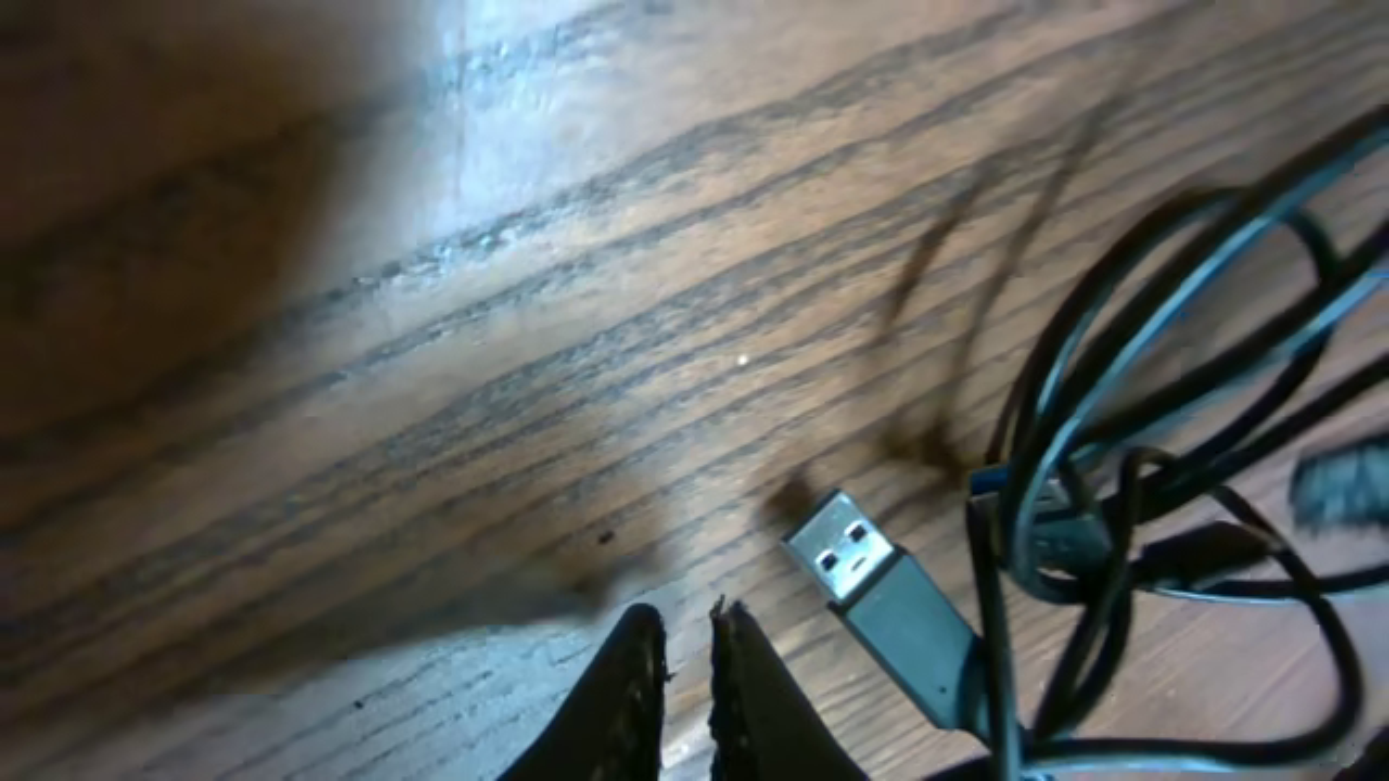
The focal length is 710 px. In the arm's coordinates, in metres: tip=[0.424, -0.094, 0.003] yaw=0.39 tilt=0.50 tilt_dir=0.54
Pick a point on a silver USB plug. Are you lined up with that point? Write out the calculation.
Silver USB plug: pixel (843, 549)
Spot straight below the gripper: (654, 594)
Error right in the image ≈ 0.029 m
Error up in the image ≈ 0.003 m
Image right, in the arm's axes = (cos(yaw), sin(yaw)) = (cos(0.39), sin(0.39)) = (0.925, 0.380)
Image up, in the arm's axes = (-sin(yaw), cos(yaw)) = (-0.380, 0.925)
Move = error right × image right + error up × image up = 0.029 × (0.925, 0.380) + 0.003 × (-0.380, 0.925) = (0.026, 0.014) m
Target = tip + move = (0.424, -0.094) + (0.026, 0.014) = (0.450, -0.080) m
Distance to move = √(0.026² + 0.014²) = 0.030 m
Lined up (within 0.02 m)? 0.030 ≥ 0.02, so no
